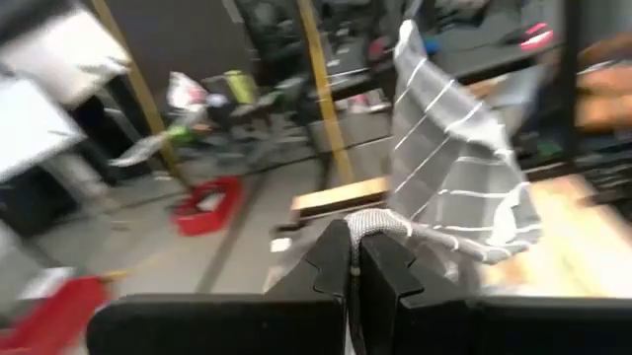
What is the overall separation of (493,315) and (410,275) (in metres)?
0.03

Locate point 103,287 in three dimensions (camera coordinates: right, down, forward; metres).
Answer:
(-1.632, 0.807, 2.395)

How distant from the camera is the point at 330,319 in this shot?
0.04 m

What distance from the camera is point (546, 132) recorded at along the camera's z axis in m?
0.81

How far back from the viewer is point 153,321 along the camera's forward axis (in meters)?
0.04

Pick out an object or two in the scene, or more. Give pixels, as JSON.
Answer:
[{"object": "towel", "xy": [444, 187]}]

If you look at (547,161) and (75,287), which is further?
(75,287)

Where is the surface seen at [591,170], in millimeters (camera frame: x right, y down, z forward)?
(628, -25, 729)

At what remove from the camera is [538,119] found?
818 millimetres

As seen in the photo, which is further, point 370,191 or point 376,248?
point 370,191

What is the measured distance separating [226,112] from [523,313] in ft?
9.75

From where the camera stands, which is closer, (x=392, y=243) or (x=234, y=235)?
(x=392, y=243)

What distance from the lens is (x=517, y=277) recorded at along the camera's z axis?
0.60 m

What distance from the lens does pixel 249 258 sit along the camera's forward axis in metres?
2.16

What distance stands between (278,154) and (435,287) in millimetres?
3226

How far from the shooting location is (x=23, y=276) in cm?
293.5

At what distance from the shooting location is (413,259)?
7.4 cm

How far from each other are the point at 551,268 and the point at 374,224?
66.3 cm
